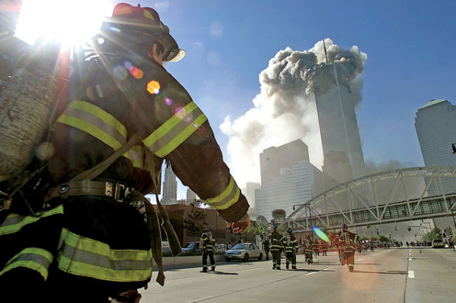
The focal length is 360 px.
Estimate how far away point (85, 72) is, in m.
1.519
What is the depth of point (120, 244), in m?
1.272
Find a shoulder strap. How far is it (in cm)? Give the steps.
Location: (107, 161)
Endpoints: (69, 181), (140, 137)
Size in the image = √((140 - 69)² + (181 - 137)²) = 84 px
Actual size ≈ 31.1 cm
Depth = focal length · actual size / size in the image = 360 · 31.1 / 84 = 133.3 cm
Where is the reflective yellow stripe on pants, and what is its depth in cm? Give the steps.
Location: (102, 260)
Endpoints: (59, 251), (151, 271)
Size in the image = √((151 - 59)² + (271 - 251)²) = 94 px
Actual size ≈ 31.5 cm
Depth = focal length · actual size / size in the image = 360 · 31.5 / 94 = 120.6 cm
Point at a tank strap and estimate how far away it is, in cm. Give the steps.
Location: (90, 190)
Endpoints: (48, 191), (133, 190)
Size in the image = √((133 - 48)² + (191 - 190)²) = 85 px
Actual size ≈ 31.0 cm
Depth = focal length · actual size / size in the image = 360 · 31.0 / 85 = 131.3 cm
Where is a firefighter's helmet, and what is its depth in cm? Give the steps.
Location: (143, 26)
Endpoints: (113, 11), (185, 52)
Size in the image = √((185 - 113)² + (52 - 11)²) = 83 px
Actual size ≈ 38.6 cm
Depth = focal length · actual size / size in the image = 360 · 38.6 / 83 = 167.4 cm
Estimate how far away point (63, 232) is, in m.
1.185
